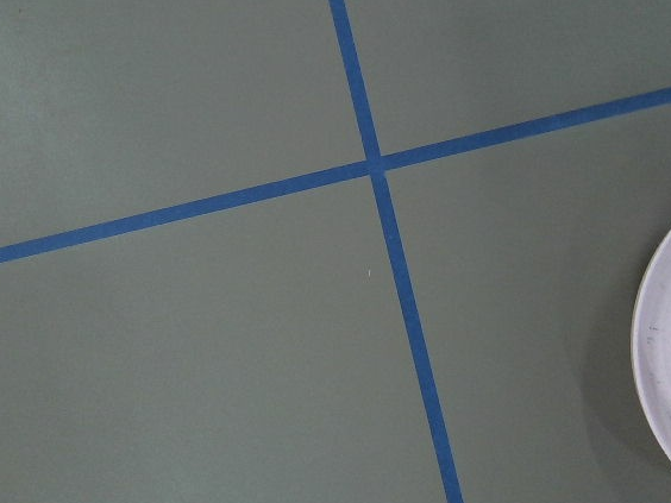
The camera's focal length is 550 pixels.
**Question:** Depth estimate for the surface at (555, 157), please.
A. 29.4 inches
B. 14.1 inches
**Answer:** B

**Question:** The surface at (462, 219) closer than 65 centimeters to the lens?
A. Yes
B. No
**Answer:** A

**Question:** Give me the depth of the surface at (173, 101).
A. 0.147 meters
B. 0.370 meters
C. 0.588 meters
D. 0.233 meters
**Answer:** B

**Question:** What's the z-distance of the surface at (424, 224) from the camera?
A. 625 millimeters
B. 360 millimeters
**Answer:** B

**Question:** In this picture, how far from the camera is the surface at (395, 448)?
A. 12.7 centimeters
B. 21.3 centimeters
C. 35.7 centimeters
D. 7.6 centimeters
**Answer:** C

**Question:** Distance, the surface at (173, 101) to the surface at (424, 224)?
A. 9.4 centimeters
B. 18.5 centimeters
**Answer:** B

